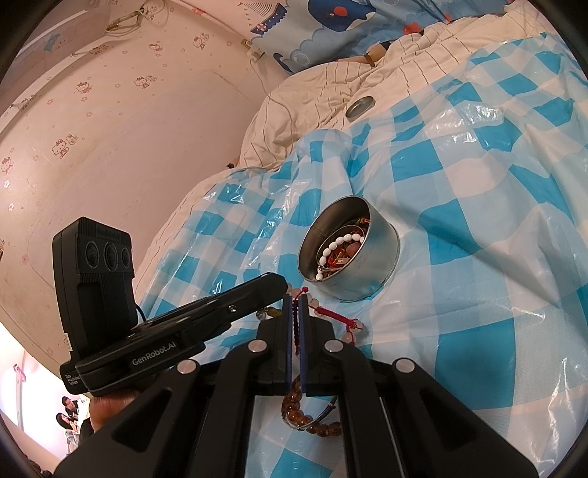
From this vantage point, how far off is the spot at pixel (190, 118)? 849 mm.
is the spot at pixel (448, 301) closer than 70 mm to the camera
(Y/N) N.
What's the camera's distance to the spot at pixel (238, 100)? 1020 mm.
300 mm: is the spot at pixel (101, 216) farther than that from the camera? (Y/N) Y.
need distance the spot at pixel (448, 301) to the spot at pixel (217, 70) 1445 mm.
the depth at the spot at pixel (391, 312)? 159 mm.
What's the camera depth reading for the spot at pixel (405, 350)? 134 mm.
